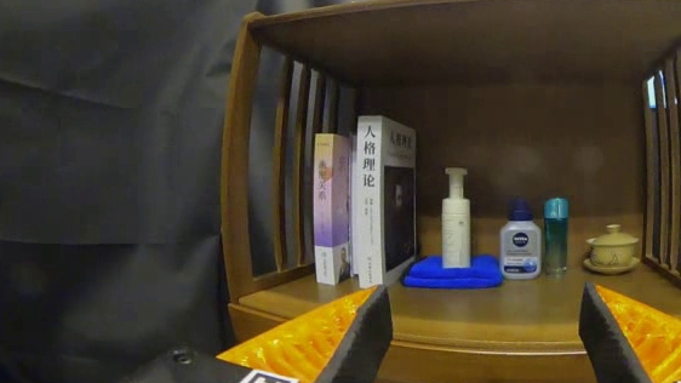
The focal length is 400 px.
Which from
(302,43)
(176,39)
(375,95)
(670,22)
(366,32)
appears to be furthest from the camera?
(176,39)

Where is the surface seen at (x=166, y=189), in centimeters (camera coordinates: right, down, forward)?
(-45.5, 1.4, 94.8)

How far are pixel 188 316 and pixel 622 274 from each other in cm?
96.0

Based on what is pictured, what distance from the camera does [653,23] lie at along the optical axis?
29.6cm

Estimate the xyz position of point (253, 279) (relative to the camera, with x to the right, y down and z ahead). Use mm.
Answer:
(-123, 132, 512)

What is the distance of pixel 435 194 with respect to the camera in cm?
68.0

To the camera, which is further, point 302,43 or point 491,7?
point 302,43

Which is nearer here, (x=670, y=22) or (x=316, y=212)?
(x=670, y=22)

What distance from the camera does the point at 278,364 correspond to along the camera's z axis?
0.107 metres

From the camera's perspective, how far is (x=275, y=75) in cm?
109.4

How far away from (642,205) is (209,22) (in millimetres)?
1209

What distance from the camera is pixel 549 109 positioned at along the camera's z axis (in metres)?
0.586

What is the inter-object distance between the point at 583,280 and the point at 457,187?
24.7 centimetres

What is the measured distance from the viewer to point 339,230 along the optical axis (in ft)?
1.868

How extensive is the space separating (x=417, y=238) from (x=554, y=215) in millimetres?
248

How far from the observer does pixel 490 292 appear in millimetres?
488

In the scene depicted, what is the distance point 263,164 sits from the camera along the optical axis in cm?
106.3
